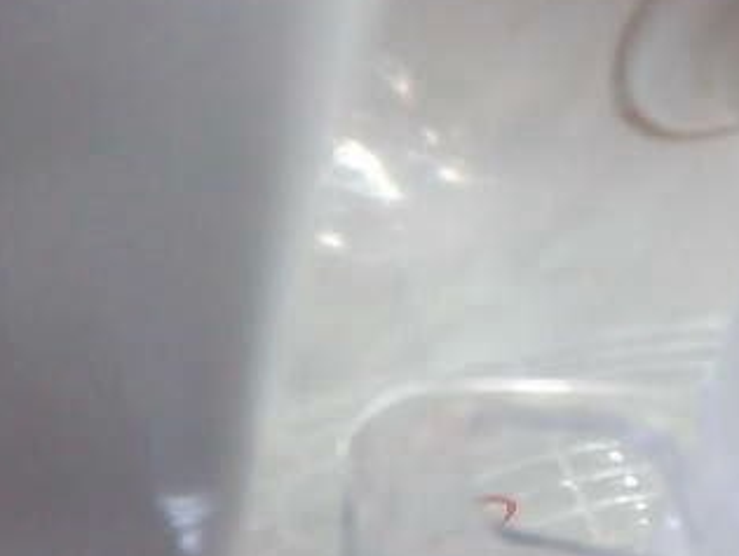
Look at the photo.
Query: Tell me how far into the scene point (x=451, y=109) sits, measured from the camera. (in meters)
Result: Roughly 0.095 m from the viewpoint.
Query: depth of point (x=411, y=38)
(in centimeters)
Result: Looks like 8.7 cm.
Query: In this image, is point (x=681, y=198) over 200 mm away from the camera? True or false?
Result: False
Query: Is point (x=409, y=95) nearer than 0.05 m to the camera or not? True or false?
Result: False
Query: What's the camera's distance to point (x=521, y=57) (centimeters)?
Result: Roughly 9.2 cm from the viewpoint.
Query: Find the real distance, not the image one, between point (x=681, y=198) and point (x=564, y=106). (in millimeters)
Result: 27 mm
